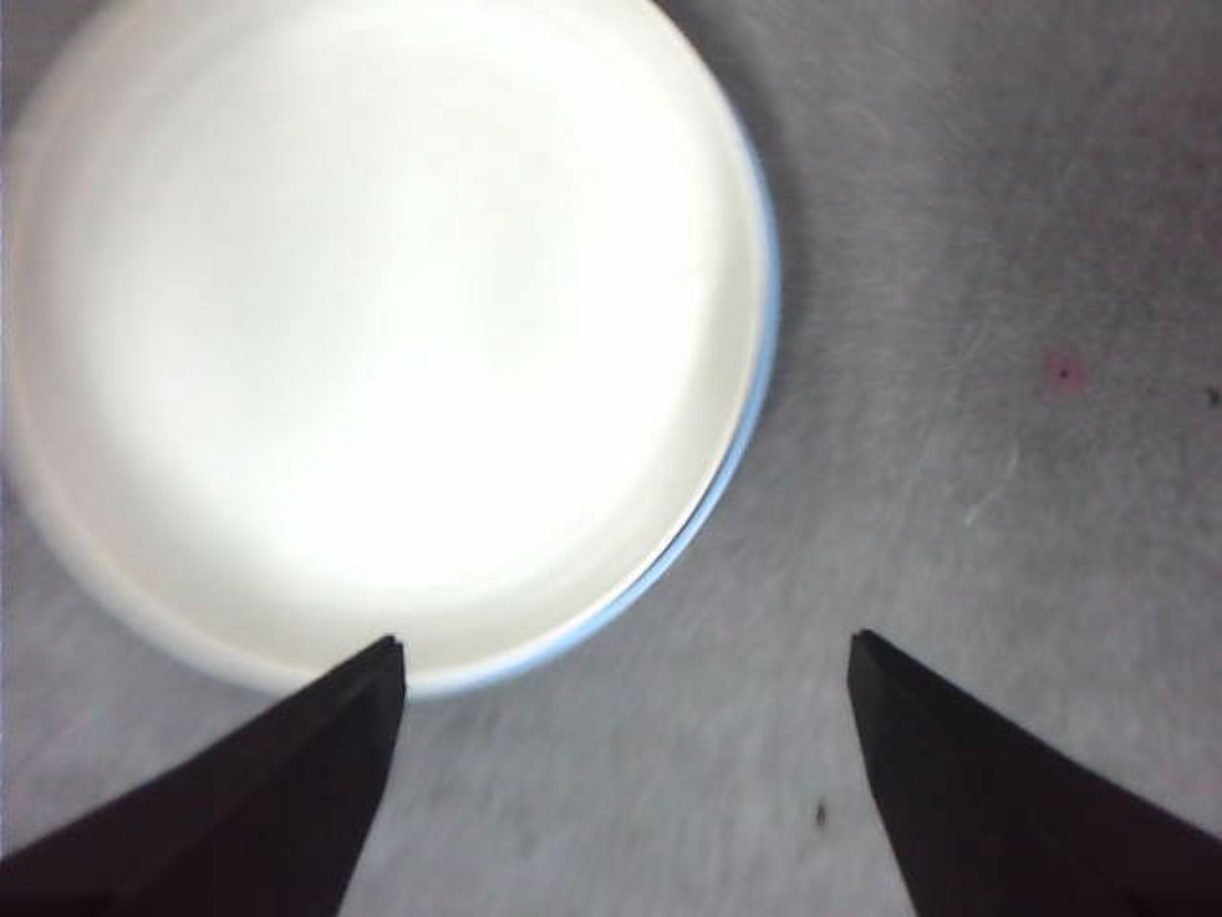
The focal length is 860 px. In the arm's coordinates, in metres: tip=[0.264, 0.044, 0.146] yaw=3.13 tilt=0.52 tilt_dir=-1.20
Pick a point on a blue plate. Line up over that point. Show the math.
Blue plate: at (760, 383)
Where the gripper would land: (714, 611)
Gap right in the image ≈ 0.014 m
Gap up in the image ≈ 0.060 m
Image right, in the arm's axes = (cos(yaw), sin(yaw)) = (cos(3.13), sin(3.13)) = (-1.000, 0.012)
Image up, in the arm's axes = (-sin(yaw), cos(yaw)) = (-0.012, -1.000)
Move = gap right × image right + gap up × image up = 0.014 × (-1.000, 0.012) + 0.060 × (-0.012, -1.000) = (-0.015, -0.060) m
Goal = tip + move = (0.264, 0.044) + (-0.015, -0.060) = (0.249, -0.016) m
Length of the move = √((-0.015)² + (-0.060)²) = 0.062 m
Lined up before moving (within 0.02 m)? 0.062 ≥ 0.02, so no
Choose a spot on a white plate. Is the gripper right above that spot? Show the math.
White plate: at (382, 323)
Where the gripper would land: (714, 611)
Gap right in the image ≈ -0.096 m
Gap up in the image ≈ 0.081 m
Image right, in the arm's axes = (cos(yaw), sin(yaw)) = (cos(3.13), sin(3.13)) = (-1.000, 0.012)
Image up, in the arm's axes = (-sin(yaw), cos(yaw)) = (-0.012, -1.000)
Move = gap right × image right + gap up × image up = -0.096 × (-1.000, 0.012) + 0.081 × (-0.012, -1.000) = (0.095, -0.082) m
Goal = tip + move = (0.264, 0.044) + (0.095, -0.082) = (0.359, -0.038) m
Length of the move = √(0.095² + (-0.082)²) = 0.125 m
Lined up (within 0.02 m)? 0.125 ≥ 0.02, so no
